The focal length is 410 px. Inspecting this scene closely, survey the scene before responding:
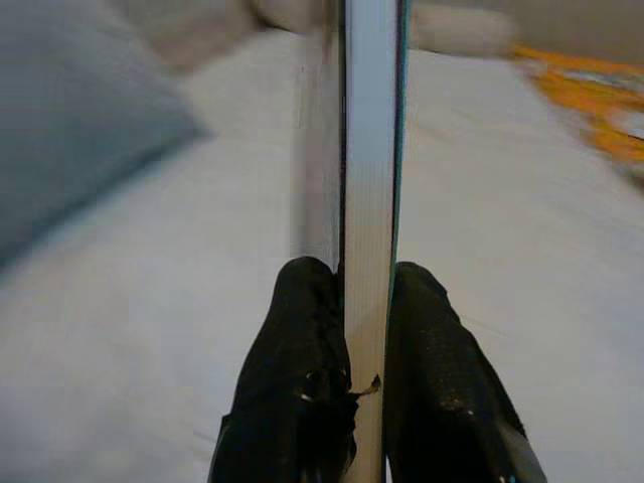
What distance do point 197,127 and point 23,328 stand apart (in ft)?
1.176

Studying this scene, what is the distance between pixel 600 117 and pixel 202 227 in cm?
82.4

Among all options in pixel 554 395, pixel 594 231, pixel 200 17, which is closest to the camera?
pixel 554 395

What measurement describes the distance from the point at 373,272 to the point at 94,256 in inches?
14.24

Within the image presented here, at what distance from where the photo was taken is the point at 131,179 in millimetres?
461

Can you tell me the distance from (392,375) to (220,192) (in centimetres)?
41.8

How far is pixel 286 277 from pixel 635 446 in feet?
1.146

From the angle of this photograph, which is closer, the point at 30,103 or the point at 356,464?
the point at 356,464

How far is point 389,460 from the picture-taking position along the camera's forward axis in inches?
2.72

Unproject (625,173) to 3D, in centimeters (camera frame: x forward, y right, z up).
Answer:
(59.4, 44.7, 8.9)

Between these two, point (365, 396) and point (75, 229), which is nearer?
point (365, 396)

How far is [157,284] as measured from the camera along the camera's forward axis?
349 mm

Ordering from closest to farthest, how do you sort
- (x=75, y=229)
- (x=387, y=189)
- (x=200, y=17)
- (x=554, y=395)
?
(x=387, y=189)
(x=554, y=395)
(x=75, y=229)
(x=200, y=17)

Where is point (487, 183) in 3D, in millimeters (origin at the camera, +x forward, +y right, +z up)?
(560, 230, 70)

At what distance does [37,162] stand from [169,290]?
0.540 ft

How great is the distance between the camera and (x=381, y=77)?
70 mm

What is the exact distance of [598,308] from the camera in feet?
1.283

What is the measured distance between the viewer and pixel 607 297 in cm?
40.3

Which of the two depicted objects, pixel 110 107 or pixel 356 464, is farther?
pixel 110 107

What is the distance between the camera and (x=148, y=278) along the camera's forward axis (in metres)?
0.353

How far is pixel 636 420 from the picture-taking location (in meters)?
0.308

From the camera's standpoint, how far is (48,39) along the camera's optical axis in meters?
0.374

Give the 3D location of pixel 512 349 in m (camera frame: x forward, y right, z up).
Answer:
(0.344, 0.163, -0.098)
